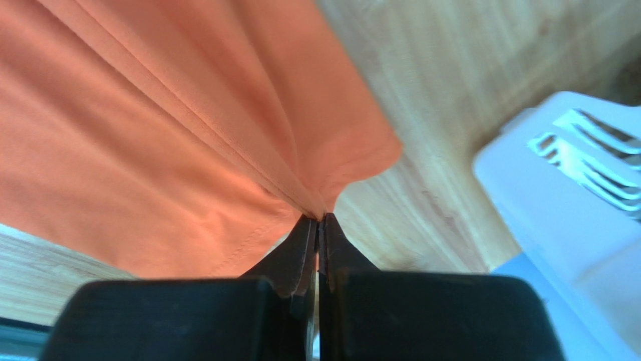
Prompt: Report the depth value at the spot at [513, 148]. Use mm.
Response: roughly 204mm

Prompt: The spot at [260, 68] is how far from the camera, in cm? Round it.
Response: roughly 15cm

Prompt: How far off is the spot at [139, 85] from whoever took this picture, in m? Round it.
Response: roughly 0.14m

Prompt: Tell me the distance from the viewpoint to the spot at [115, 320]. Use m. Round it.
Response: roughly 0.03m

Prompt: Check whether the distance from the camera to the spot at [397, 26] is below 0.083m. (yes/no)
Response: no

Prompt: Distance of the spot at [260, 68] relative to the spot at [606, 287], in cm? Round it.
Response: roughly 19cm

